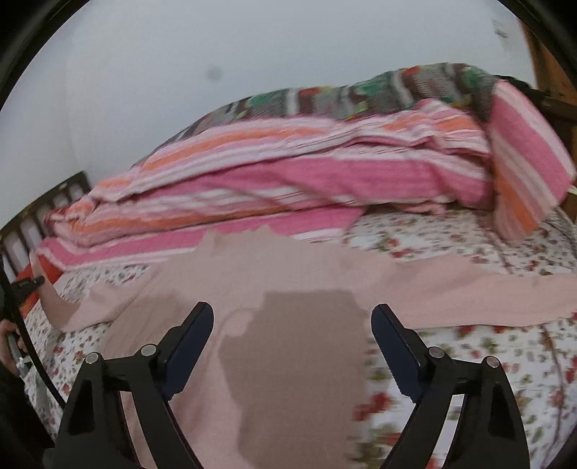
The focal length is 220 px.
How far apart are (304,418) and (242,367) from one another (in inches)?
3.11

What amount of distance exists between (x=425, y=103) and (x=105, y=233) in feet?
3.04

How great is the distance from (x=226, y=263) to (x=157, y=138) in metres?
0.67

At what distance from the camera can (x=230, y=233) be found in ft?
1.41

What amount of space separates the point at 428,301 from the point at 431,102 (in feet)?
1.31

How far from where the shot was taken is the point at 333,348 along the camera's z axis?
0.20m

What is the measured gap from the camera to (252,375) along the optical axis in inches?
7.07

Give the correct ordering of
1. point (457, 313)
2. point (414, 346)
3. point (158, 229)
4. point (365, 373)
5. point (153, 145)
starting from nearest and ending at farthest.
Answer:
1. point (414, 346)
2. point (365, 373)
3. point (457, 313)
4. point (158, 229)
5. point (153, 145)

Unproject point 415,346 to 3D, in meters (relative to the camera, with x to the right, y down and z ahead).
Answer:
(0.049, 0.040, 0.072)

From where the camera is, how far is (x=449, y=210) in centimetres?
38.1

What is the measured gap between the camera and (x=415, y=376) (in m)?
0.06

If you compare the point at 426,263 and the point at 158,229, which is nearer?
the point at 426,263

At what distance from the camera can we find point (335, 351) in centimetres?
19.0

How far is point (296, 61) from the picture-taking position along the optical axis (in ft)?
1.49

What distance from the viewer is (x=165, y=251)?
434mm

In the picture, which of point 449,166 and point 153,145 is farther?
point 153,145

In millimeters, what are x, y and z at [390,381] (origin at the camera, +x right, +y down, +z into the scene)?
(83, 114, 149)

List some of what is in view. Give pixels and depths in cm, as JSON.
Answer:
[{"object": "sweater", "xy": [289, 289], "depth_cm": 27.5}]
